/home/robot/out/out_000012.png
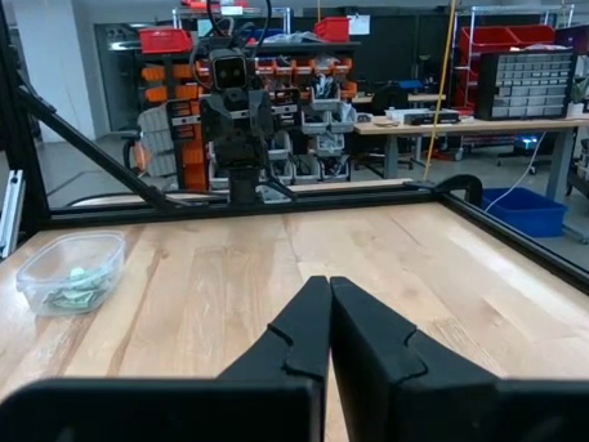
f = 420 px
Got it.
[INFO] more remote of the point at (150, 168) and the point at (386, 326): point at (150, 168)
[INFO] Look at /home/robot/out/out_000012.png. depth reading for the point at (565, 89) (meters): 2.4
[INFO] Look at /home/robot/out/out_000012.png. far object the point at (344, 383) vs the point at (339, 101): point at (339, 101)
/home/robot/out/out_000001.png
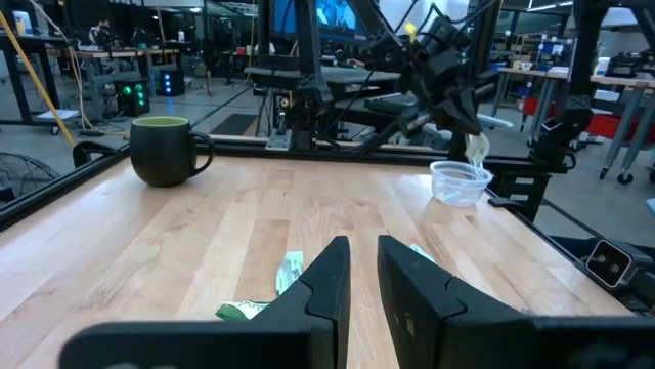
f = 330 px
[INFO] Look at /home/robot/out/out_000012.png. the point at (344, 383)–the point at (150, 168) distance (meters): 2.4
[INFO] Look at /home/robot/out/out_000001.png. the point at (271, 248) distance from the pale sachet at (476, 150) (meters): 0.5
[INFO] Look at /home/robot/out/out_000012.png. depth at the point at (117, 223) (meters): 0.7
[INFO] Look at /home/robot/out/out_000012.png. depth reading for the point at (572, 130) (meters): 2.6
